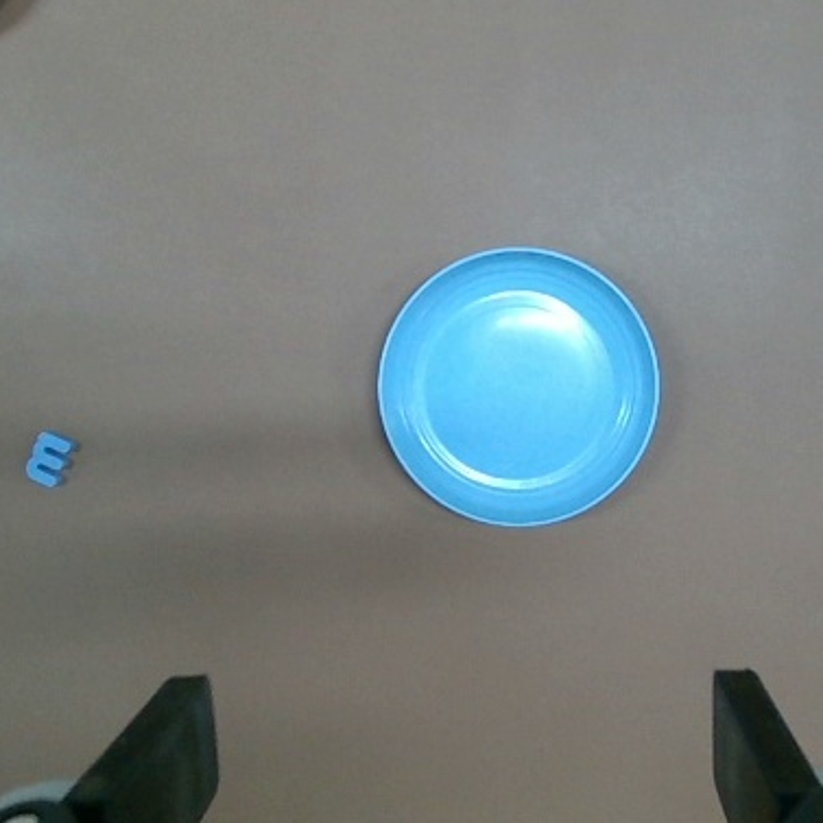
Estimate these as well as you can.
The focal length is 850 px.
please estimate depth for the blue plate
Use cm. 60.9 centimetres.
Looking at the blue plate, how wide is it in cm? 19.8 centimetres.
